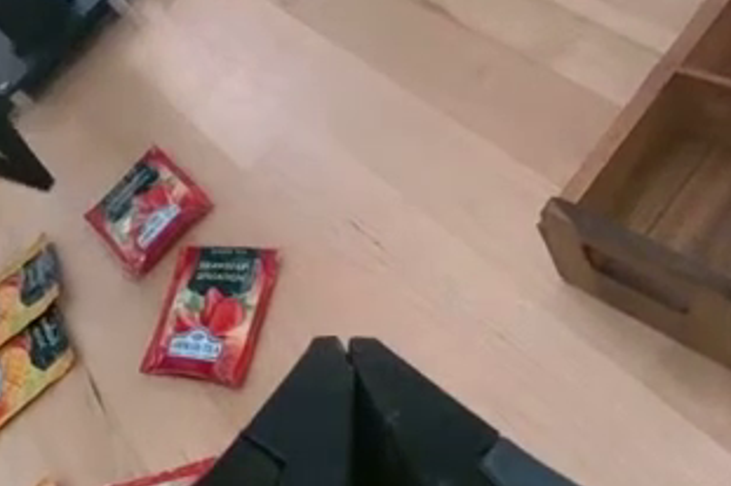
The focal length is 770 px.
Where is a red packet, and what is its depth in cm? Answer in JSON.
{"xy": [224, 282], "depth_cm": 40.9}
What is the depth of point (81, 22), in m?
0.593
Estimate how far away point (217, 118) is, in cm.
48.3
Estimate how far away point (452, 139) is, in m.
0.387
